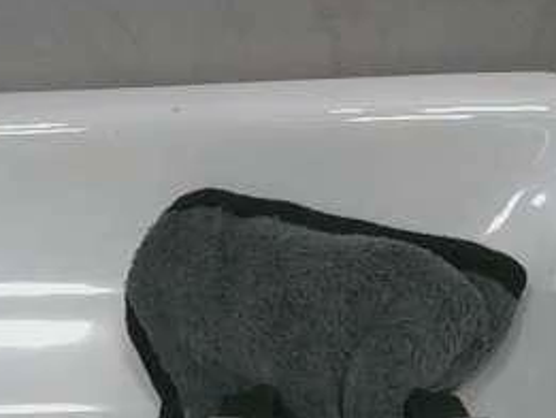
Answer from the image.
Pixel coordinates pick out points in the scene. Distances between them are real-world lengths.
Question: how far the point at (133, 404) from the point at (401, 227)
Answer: ~0.095 meters

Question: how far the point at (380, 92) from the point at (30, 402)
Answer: ~0.143 meters

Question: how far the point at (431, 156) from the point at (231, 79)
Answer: ~0.071 meters

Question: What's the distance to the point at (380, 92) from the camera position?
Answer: ~0.266 meters

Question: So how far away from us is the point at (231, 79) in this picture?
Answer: ~0.276 meters

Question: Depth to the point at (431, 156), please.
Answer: ~0.257 meters

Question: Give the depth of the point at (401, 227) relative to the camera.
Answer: ~0.253 meters

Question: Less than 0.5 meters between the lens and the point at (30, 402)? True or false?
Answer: True

